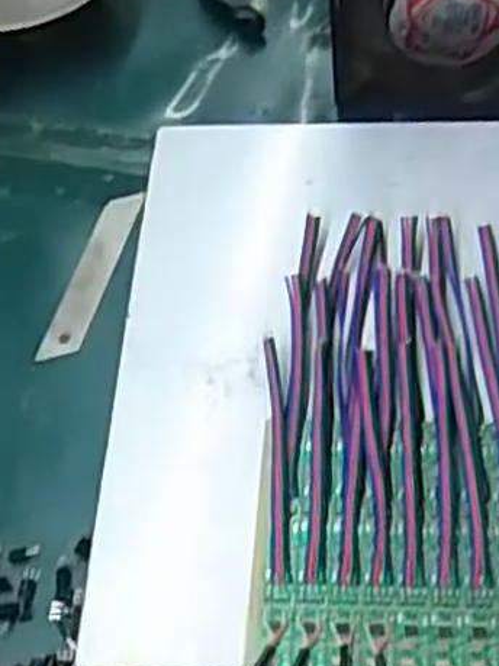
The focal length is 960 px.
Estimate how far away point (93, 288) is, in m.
0.472
